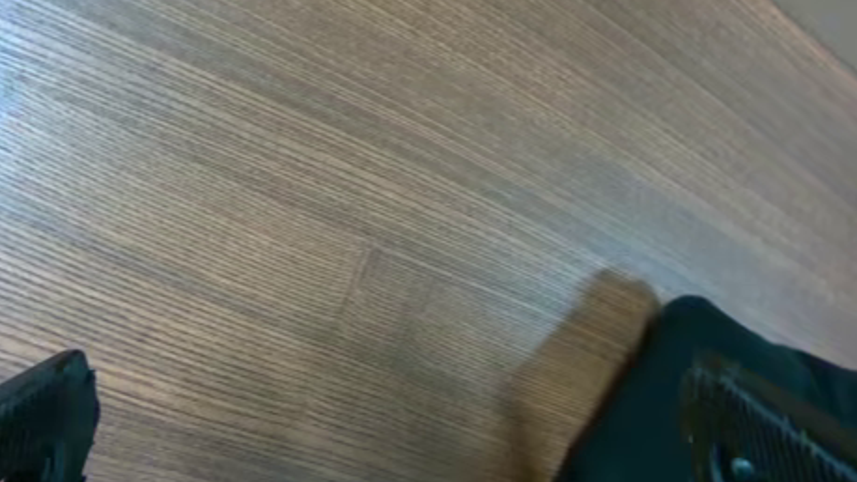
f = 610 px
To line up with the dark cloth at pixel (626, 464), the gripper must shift right.
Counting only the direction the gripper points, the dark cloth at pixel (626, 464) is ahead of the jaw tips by 14 cm.
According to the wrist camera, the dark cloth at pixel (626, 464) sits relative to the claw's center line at 21 cm down.
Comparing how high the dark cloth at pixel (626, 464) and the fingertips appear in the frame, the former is lower.
